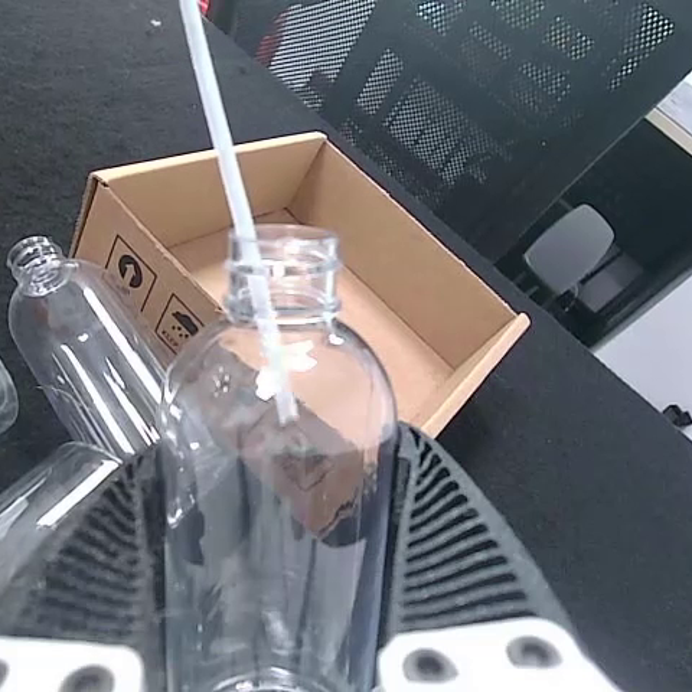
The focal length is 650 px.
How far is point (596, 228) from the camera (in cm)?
72.0
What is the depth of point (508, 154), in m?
0.590
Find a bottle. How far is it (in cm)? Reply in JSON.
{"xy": [84, 345], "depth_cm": 22.2}
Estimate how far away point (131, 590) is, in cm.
10.3
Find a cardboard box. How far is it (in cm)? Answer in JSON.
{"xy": [126, 231], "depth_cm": 25.0}
